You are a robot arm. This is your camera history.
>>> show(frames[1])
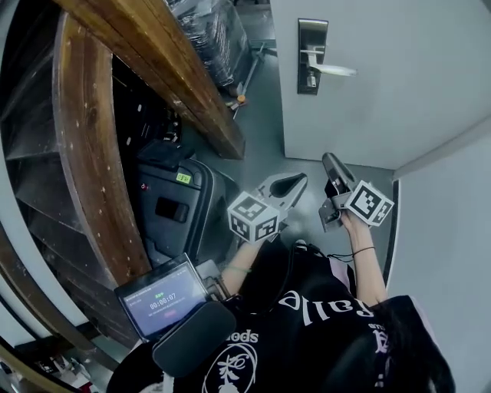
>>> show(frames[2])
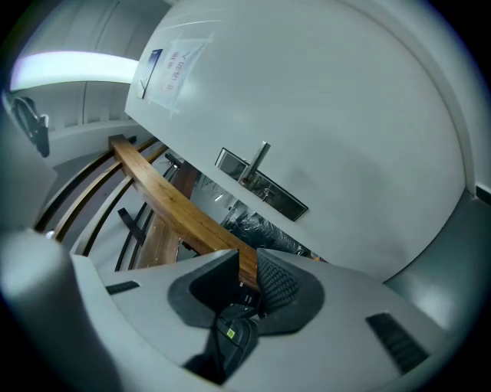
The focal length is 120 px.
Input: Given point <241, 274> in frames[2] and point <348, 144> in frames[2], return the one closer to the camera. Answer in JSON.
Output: {"answer": "point <348, 144> in frames[2]"}
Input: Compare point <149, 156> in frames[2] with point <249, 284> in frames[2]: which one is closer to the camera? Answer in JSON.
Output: {"answer": "point <249, 284> in frames[2]"}
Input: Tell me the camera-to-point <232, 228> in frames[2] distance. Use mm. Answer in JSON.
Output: {"answer_mm": 1086}
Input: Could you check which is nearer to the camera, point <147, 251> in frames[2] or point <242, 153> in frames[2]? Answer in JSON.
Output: {"answer": "point <242, 153> in frames[2]"}
